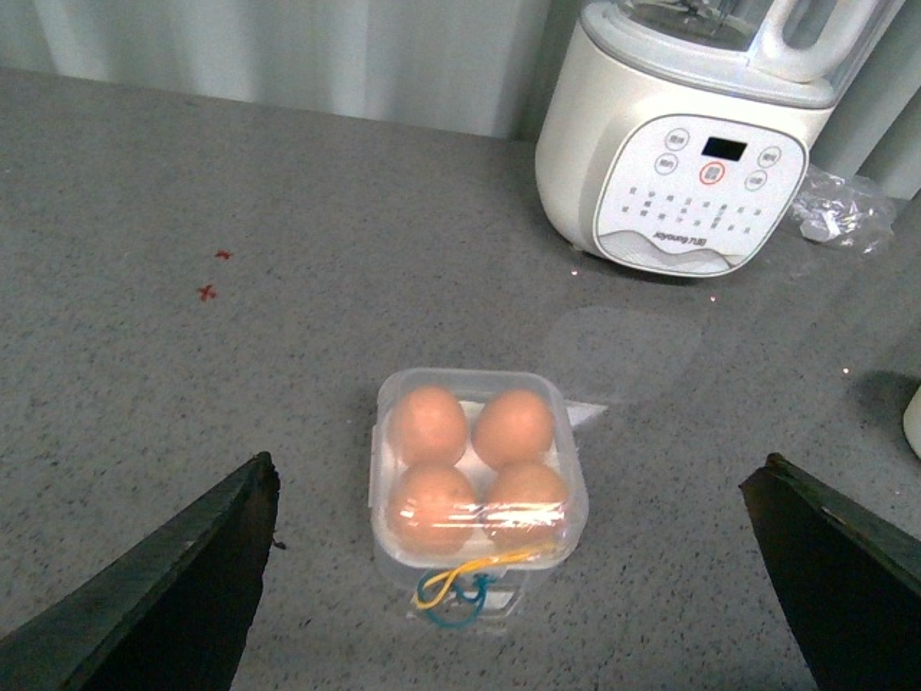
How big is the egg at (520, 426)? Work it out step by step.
Actual size: about 4.1 cm
Opposite edges: (474, 436), (553, 420)
Size in the image = sqrt((553 - 474)^2 + (436 - 420)^2) = 81 px
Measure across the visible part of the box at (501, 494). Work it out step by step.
Actual size: about 9.7 cm
Opposite edges: (370, 490), (586, 498)
Size in the image = sqrt((586 - 370)^2 + (498 - 490)^2) = 216 px
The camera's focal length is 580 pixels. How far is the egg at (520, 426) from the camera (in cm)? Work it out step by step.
Depth = focal length * actual size / size in the image = 580 * 4.1 / 81 = 29.4 cm
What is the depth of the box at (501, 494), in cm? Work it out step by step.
Depth = focal length * actual size / size in the image = 580 * 9.7 / 216 = 26.0 cm
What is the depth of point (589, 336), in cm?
44.5
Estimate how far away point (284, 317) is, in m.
0.397
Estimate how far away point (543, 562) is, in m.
0.263
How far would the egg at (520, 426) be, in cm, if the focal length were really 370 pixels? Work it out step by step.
Depth = focal length * actual size / size in the image = 370 * 4.1 / 81 = 18.7 cm
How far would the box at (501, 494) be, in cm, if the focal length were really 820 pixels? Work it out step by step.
Depth = focal length * actual size / size in the image = 820 * 9.7 / 216 = 36.8 cm
